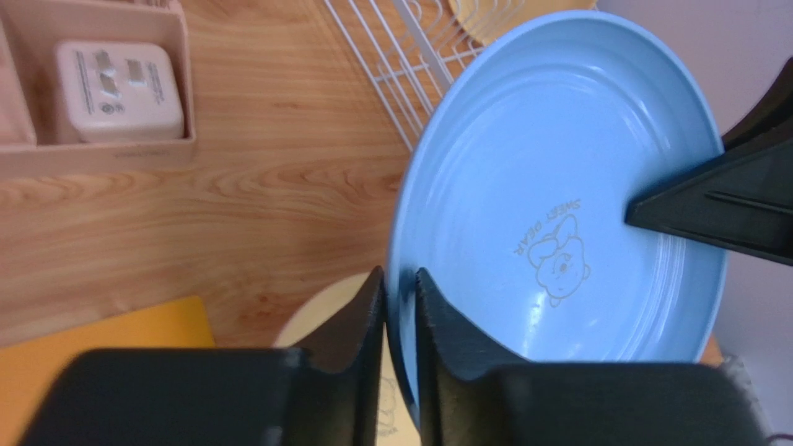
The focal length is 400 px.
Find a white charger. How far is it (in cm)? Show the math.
Location: (119, 90)
Edges: (118, 42), (121, 141)
Size in pixels = √((121 − 118)² + (141 − 42)²) = 99 px
Physical size ≈ 5.9 cm
Depth = focal length × physical size / size in pixels = 400 × 5.9 / 99 = 23.8 cm
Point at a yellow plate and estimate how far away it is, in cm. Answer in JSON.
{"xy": [483, 28], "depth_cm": 54.6}
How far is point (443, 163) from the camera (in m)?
0.15
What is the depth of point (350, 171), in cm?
37.7
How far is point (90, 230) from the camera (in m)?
0.26
